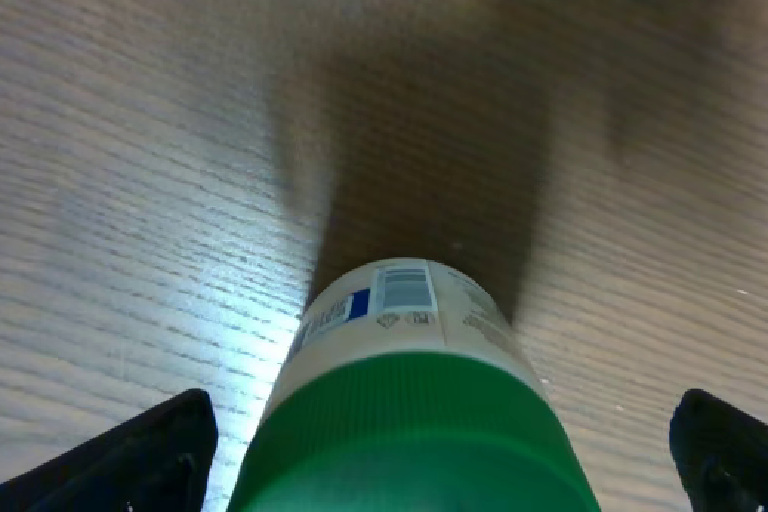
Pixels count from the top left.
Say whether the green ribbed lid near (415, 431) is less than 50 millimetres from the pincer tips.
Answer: Yes
